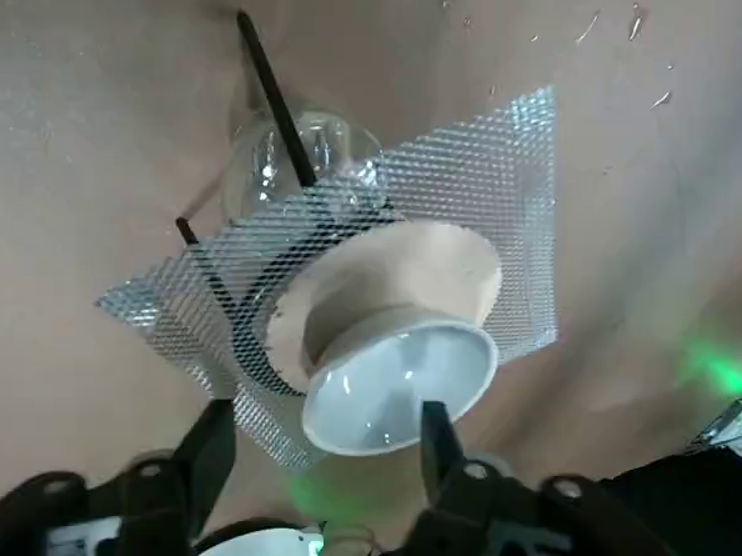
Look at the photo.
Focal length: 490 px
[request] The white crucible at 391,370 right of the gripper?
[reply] Yep.
